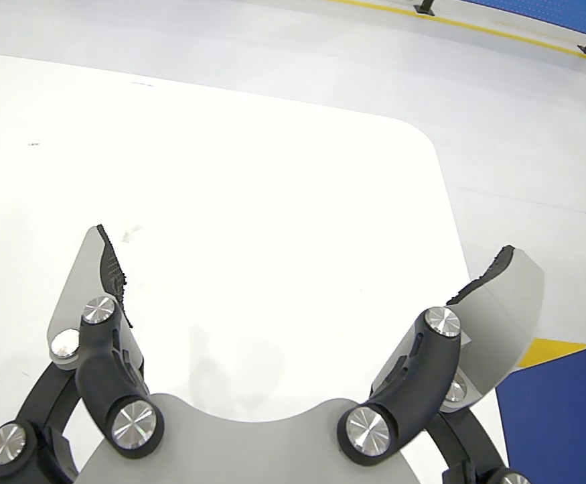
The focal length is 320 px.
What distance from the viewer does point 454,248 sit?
1.028ft

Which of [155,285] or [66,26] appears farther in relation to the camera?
[66,26]

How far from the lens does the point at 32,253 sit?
244 millimetres

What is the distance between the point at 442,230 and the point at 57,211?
356 mm

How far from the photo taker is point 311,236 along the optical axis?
0.30m

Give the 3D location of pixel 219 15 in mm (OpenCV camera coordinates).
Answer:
(-432, -1305, 1705)

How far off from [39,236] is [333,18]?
2218mm

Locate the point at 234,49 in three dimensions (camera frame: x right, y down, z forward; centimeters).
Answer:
(-30.6, -98.0, 154.3)

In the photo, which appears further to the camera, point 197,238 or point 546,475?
point 546,475

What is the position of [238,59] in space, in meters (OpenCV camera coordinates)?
(-0.277, -0.903, 1.504)

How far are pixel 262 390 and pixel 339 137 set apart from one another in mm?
277

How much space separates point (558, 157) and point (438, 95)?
0.65m

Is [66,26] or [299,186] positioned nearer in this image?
[299,186]

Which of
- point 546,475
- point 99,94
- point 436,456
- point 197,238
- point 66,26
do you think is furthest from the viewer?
point 66,26

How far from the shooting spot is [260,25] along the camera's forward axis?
1.72 m

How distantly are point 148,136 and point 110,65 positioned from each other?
4.532ft

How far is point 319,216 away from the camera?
1.013 feet

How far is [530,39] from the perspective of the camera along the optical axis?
231.4 centimetres

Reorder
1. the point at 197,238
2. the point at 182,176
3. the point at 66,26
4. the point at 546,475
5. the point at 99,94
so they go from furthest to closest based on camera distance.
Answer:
the point at 66,26
the point at 546,475
the point at 99,94
the point at 182,176
the point at 197,238

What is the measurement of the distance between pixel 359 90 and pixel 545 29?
194.9 centimetres

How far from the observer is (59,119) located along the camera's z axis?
1.058 ft

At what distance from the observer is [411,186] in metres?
0.35

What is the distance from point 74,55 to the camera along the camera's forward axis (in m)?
1.32
